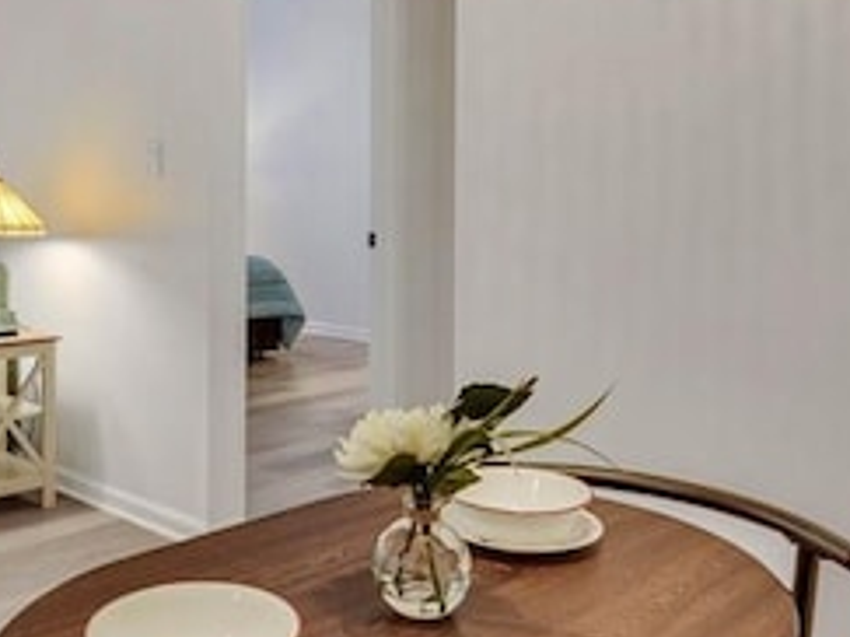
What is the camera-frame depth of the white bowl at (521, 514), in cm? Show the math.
Opposite edges: (445, 518), (597, 518)
True size parallel to the image plane: about 19.2 cm
Size in pixels = 597 - 445 = 152 px
Focal length: about 1040 px
Depth = focal length * true size / size in pixels = 1040 * 19.2 / 152 = 131.4 cm
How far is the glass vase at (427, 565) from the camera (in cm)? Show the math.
Opposite edges: (408, 493), (408, 620)
True size parallel to the image plane: about 13.2 cm
Size in pixels = 620 - 493 = 127 px
Depth = focal length * true size / size in pixels = 1040 * 13.2 / 127 = 108.1 cm
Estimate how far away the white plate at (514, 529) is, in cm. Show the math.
Opposite edges: (445, 522), (604, 530)
True size parallel to the image plane: about 19.6 cm
Size in pixels = sqrt((604 - 445)^2 + (530 - 522)^2) = 159 px
Depth = focal length * true size / size in pixels = 1040 * 19.6 / 159 = 128.2 cm
